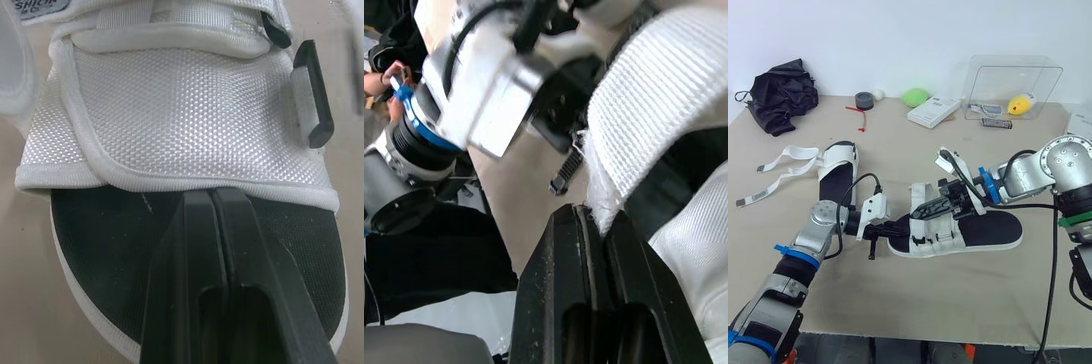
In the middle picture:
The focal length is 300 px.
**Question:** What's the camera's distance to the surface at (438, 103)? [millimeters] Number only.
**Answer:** 205

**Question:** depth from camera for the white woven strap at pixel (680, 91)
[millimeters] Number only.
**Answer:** 59

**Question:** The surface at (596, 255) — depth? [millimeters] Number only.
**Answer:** 65

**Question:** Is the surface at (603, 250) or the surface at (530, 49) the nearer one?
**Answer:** surface at (603, 250)

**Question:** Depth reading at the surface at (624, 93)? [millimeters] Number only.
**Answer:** 68

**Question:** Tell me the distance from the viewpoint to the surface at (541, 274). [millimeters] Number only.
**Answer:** 62

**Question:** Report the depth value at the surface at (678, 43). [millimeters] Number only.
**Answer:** 61

